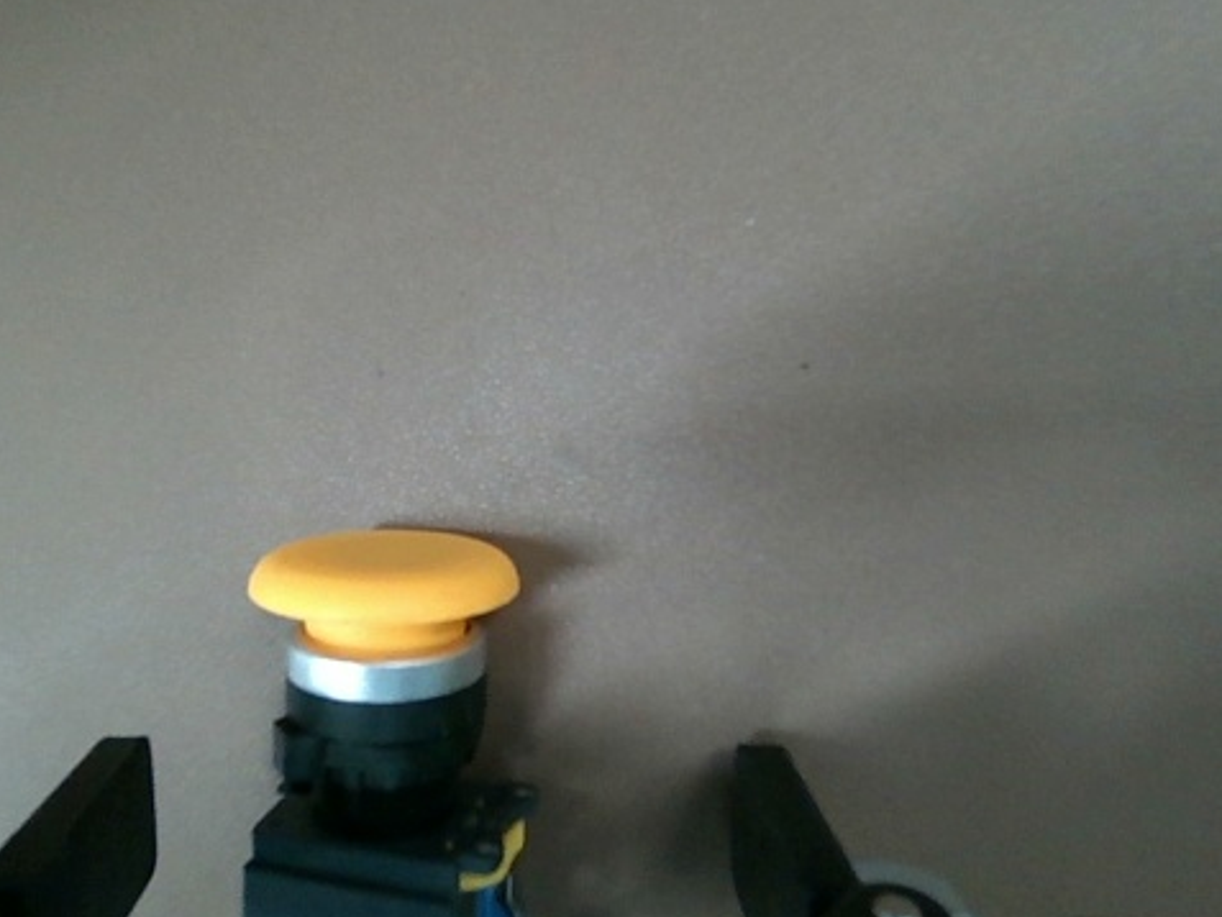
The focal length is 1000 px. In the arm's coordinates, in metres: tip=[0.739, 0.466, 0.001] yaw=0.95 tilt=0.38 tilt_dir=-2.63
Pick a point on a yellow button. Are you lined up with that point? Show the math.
Yellow button: at (377, 772)
Spot straight below the gripper: (453, 764)
Error right in the image ≈ 0.001 m
Error up in the image ≈ 0.008 m
Image right, in the arm's axes = (cos(yaw), sin(yaw)) = (cos(0.95), sin(0.95)) = (0.582, 0.813)
Image up, in the arm's axes = (-sin(yaw), cos(yaw)) = (-0.813, 0.582)
Move = error right × image right + error up × image up = 0.001 × (0.582, 0.813) + 0.008 × (-0.813, 0.582) = (-0.006, 0.005) m
New position = tip + move = (0.739, 0.466) + (-0.006, 0.005) = (0.733, 0.471) m
Distance to move = √((-0.006)² + 0.005²) = 0.008 m
Lined up (within 0.02 m)? 0.008 < 0.02, so yes
